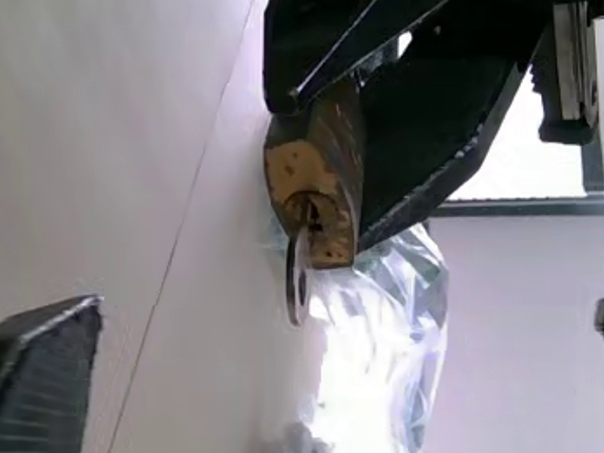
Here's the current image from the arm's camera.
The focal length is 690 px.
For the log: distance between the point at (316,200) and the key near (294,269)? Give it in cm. 1.2 centimeters
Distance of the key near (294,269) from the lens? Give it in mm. 110 millimeters
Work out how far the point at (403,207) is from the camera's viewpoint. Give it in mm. 119 millimeters
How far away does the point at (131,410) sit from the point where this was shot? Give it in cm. 29.5 centimeters
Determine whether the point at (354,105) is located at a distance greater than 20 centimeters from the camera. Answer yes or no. No
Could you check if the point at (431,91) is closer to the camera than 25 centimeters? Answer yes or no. Yes
